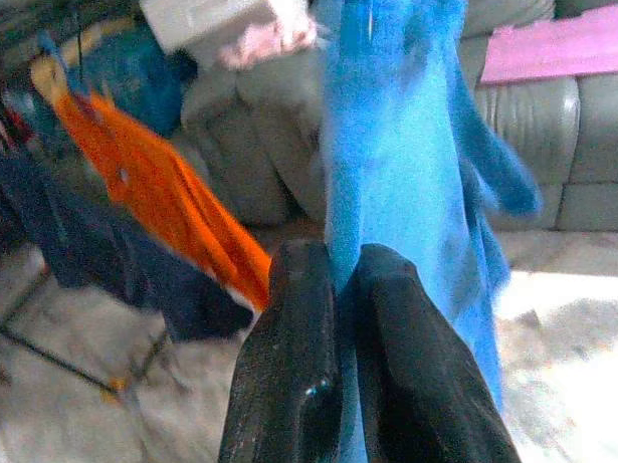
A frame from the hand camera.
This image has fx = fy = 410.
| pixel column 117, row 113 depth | 64 centimeters. |
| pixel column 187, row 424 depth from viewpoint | 98 centimeters. |
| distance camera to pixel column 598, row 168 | 86 centimeters. |
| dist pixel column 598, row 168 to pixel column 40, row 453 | 151 centimeters. |
